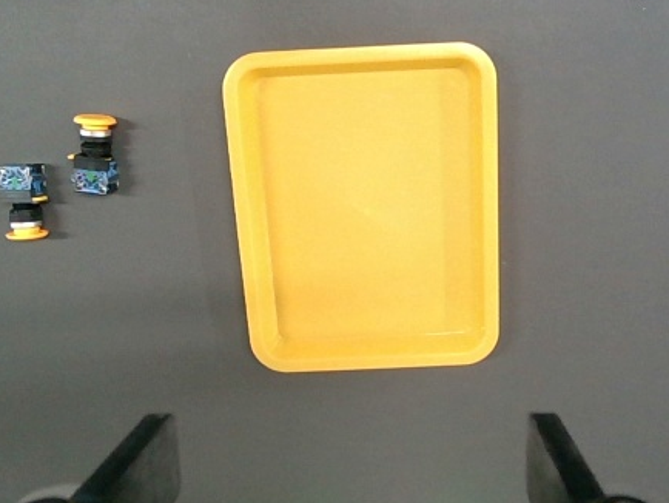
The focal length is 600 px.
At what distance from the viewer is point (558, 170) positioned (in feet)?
1.971

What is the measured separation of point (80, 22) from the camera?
1.990 ft

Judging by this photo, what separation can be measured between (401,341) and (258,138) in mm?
268

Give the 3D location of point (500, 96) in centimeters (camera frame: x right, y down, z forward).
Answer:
(16.8, -15.7, 58.6)

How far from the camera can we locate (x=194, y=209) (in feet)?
2.127

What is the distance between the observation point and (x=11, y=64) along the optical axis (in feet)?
2.050

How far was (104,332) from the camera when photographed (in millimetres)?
697

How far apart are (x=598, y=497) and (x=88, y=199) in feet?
2.088

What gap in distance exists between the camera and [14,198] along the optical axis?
0.643m

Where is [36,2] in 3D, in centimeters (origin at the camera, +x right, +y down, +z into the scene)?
(-29.7, -24.9, 60.5)

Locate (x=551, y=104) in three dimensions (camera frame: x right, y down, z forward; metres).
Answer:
(0.220, -0.149, 0.584)

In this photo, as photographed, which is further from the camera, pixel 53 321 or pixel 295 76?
pixel 53 321

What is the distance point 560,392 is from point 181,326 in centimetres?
43.5

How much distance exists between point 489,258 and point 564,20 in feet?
0.813

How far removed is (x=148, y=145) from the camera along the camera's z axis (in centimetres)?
63.5

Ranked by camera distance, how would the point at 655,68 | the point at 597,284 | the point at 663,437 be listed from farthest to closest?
1. the point at 663,437
2. the point at 597,284
3. the point at 655,68

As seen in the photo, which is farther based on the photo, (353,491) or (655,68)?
(353,491)

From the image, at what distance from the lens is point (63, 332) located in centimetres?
70.2

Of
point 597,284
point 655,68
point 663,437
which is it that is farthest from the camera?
point 663,437

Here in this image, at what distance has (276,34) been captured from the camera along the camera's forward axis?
0.591 m

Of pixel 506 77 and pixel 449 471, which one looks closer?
pixel 506 77

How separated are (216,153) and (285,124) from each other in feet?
0.263

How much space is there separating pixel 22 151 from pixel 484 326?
52.4 cm
